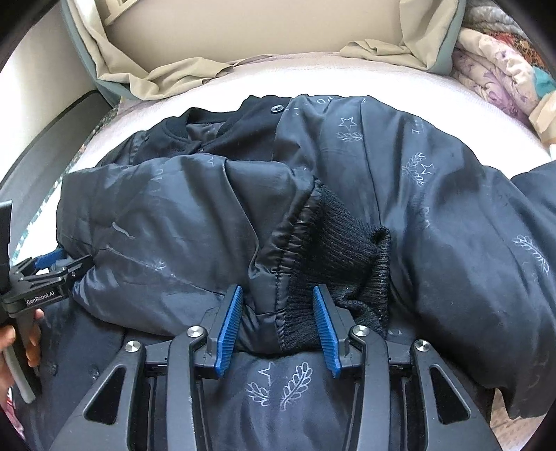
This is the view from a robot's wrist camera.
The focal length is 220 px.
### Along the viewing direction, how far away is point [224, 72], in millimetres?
539 mm

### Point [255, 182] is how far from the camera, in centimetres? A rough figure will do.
11 cm

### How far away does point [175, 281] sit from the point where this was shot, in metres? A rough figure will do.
0.11 m

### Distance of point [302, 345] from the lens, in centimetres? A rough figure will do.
9 cm

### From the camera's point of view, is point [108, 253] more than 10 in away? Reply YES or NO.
NO

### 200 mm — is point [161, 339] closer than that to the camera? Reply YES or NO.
YES

